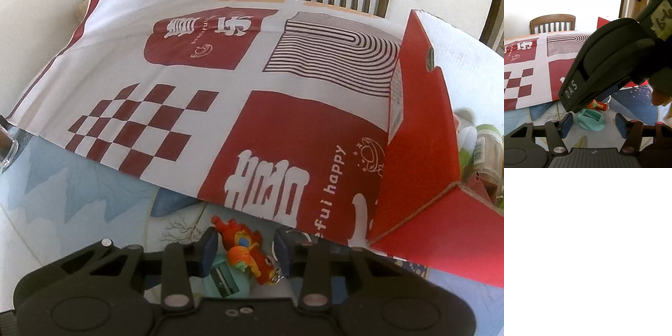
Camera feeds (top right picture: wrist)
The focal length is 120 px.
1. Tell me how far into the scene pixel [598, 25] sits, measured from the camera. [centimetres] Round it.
32 centimetres
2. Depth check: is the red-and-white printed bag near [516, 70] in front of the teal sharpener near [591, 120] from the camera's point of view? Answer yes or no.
no
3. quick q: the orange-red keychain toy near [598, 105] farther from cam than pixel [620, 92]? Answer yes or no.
no
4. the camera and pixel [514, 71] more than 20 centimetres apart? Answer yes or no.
yes
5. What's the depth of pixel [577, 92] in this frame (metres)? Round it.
0.08 metres
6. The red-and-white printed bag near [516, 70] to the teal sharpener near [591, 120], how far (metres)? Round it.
0.23 metres
